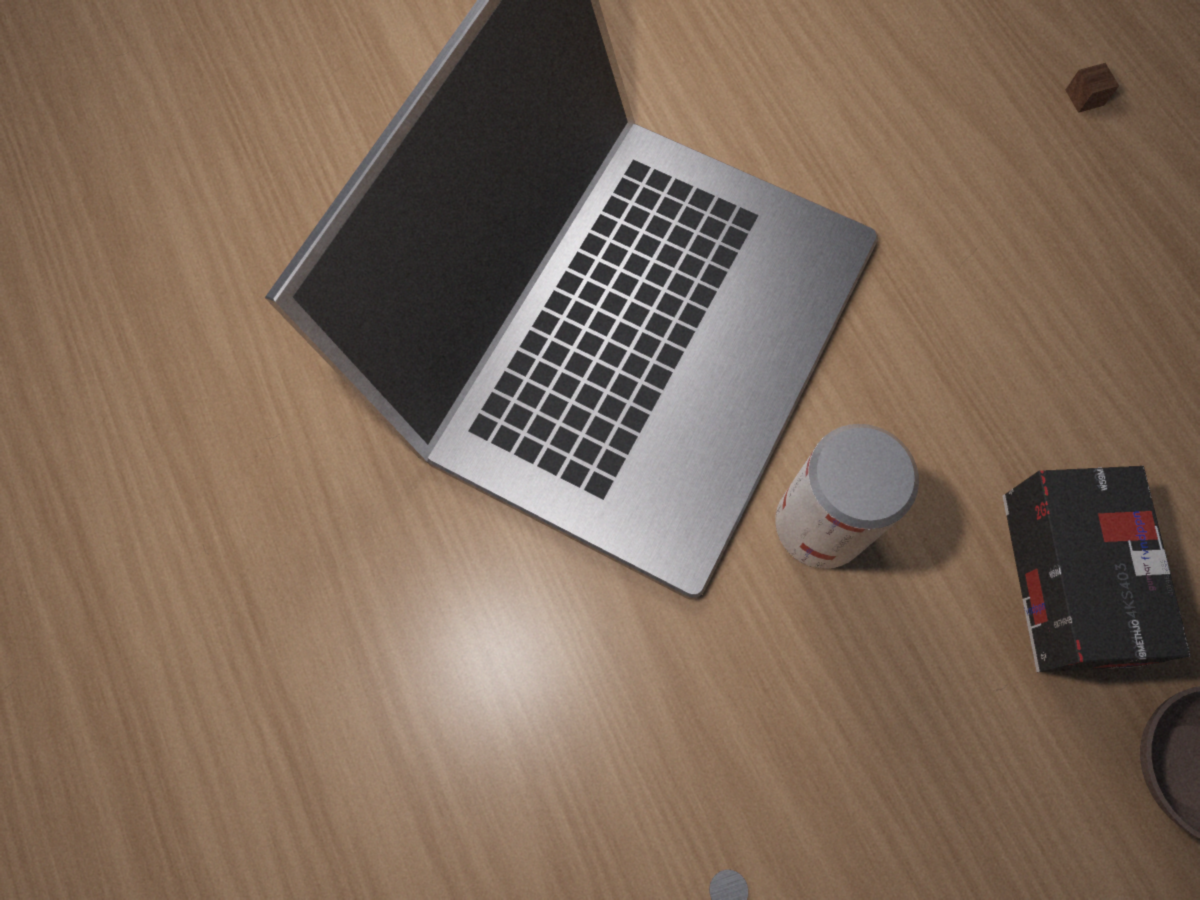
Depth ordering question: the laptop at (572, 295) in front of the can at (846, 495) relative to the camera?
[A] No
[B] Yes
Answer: A
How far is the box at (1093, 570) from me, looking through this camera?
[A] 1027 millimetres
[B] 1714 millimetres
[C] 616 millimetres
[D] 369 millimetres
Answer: C
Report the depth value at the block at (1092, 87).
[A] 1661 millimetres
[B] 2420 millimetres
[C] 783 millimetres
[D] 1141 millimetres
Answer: C
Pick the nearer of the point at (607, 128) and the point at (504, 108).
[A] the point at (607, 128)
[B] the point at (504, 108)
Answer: B
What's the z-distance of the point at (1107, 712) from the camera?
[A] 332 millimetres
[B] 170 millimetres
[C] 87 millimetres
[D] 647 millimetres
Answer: D
